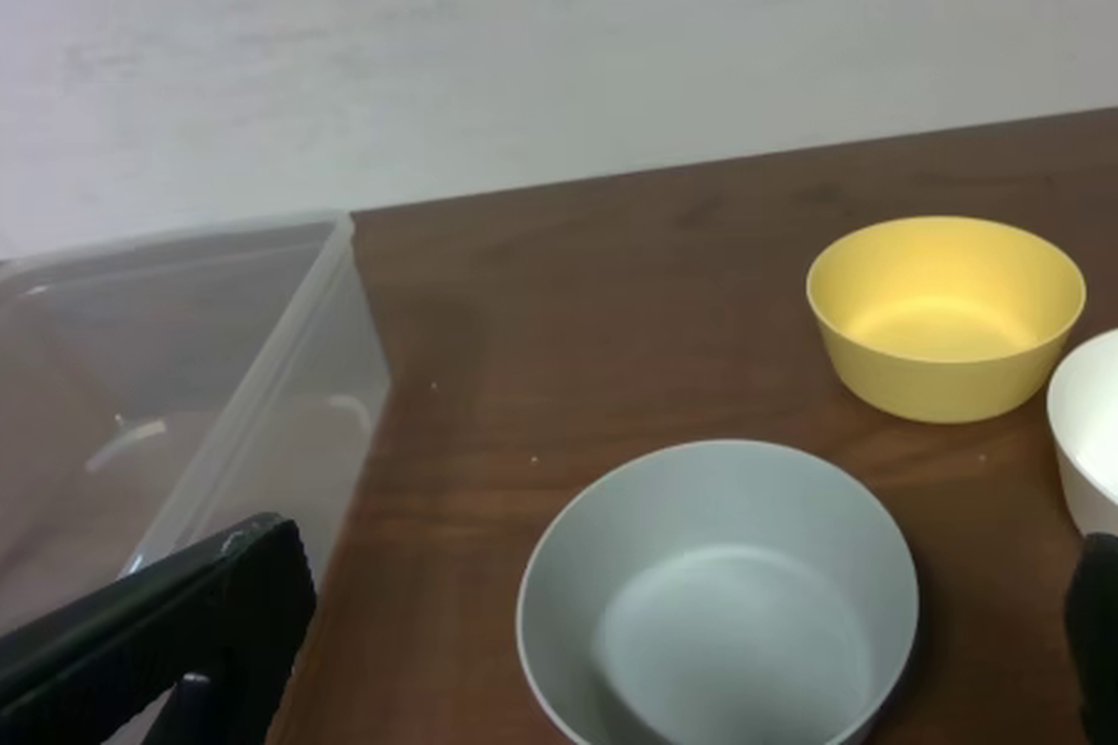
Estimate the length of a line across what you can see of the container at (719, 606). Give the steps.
True size ≈ 12.0 cm
Edges: (520, 593), (915, 593)
Size in pixels = 915 − 520 = 395 px
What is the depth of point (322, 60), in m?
0.544
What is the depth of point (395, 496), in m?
0.353
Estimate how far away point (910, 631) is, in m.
0.223
